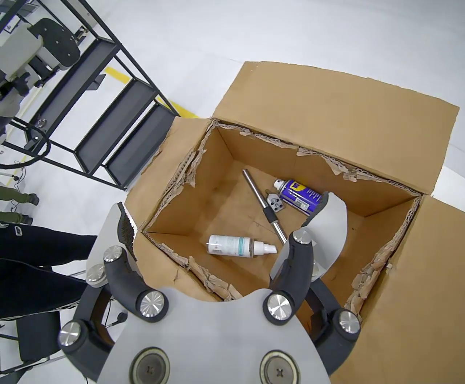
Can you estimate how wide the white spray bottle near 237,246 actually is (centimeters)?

3.9 cm

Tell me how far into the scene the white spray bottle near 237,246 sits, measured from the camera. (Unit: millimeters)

341 mm

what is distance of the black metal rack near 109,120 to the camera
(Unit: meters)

1.233 m

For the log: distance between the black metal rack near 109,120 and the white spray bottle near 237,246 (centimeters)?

135.2 cm

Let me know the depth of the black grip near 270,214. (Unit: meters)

0.353 m

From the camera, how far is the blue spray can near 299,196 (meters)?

0.323 m

